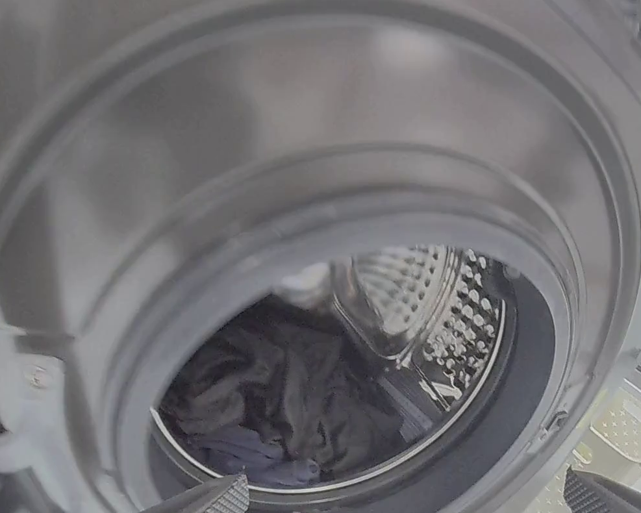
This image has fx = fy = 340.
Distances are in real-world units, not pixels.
Q1. Estimate the distance that separates the spot at pixel (492, 182) and the spot at pixel (267, 128). No need to be exact. Answer in a sentence.
A1. My estimate is 0.09m.

Q2. Which is nearer to the camera, would you say: the spot at pixel (302, 55) or the spot at pixel (492, 182)? Answer in a sentence.
A2. The spot at pixel (302, 55) is closer to the camera.

Q3. Compare the depth of the spot at pixel (267, 128) and the spot at pixel (326, 287); which is closer to the camera? Answer in a sentence.
A3. The spot at pixel (267, 128) is closer to the camera.

Q4. Measured from the camera, is the spot at pixel (351, 508) farther than the spot at pixel (89, 369)? True or false?
A4. true

Q5. Guess how far the spot at pixel (262, 146) is from the lens. No need to be exact. Tell me briefly.
A5. About 0.11m.

Q6. Please estimate how far the spot at pixel (326, 287) lies from the spot at pixel (89, 369). No need to be exact. Tell me briefly.
A6. ~0.34m

